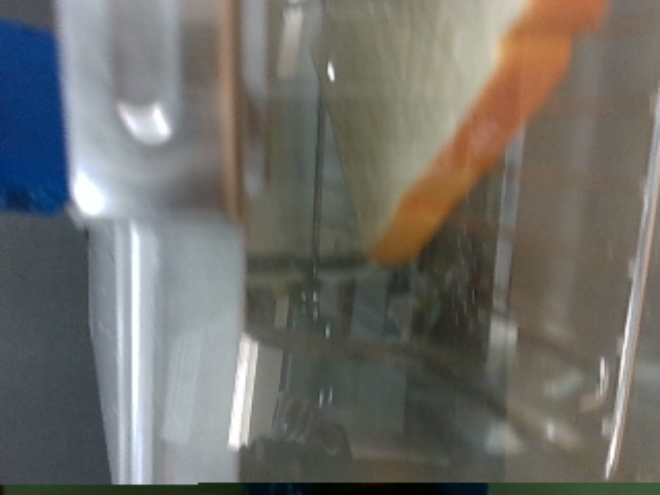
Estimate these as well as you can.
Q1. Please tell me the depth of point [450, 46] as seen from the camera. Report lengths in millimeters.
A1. Maybe 178 mm.

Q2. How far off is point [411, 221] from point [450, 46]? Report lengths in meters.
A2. Just about 0.062 m.

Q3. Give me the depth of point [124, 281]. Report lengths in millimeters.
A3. Its depth is about 134 mm.

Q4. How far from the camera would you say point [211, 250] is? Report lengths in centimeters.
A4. 12.8 cm, roughly.

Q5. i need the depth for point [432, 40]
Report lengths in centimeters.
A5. Point [432, 40] sits about 18.6 cm away.

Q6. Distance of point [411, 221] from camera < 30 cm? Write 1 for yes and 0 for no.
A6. 1

